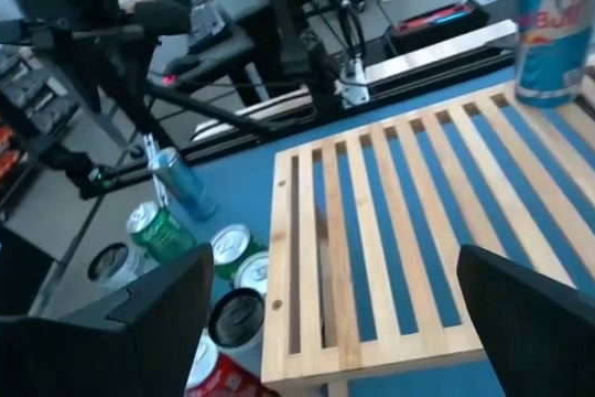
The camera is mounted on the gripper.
### Suppose someone pokes the slim blue-and-silver Red Bull can at pixel (x=556, y=21) so it slides left in the picture; does it go away from the centre or toward the centre of the frame?
A) away from the centre
B) toward the centre
B)

### If the picture were gradually cropped from its right side, which of the slim blue-and-silver Red Bull can at pixel (x=556, y=21) or the red Coca-Cola can at pixel (x=218, y=379) would survive longer?
A) the slim blue-and-silver Red Bull can
B) the red Coca-Cola can
B)

### If the picture loses rows of pixels from its top, does the slim blue-and-silver Red Bull can at pixel (x=556, y=21) outlast the red Coca-Cola can at pixel (x=218, y=379)?
A) yes
B) no
B)

### If I tell the robot to shift its gripper leftward in the camera frame, will that help it reach the red Coca-Cola can at pixel (x=218, y=379)?
A) no
B) yes
B)

